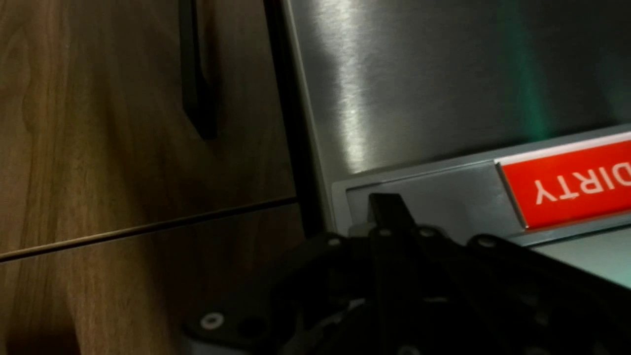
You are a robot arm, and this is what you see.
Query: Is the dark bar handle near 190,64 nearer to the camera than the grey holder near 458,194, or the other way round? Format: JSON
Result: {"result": "grey holder"}
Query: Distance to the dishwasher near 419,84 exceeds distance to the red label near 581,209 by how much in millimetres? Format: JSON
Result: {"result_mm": 39}
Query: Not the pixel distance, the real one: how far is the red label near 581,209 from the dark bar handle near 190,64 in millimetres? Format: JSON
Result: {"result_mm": 230}
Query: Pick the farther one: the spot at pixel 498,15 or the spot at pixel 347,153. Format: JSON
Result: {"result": "spot at pixel 498,15"}
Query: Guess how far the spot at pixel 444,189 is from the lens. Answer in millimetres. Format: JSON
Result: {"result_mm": 188}
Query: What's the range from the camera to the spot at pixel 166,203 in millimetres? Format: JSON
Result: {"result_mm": 221}
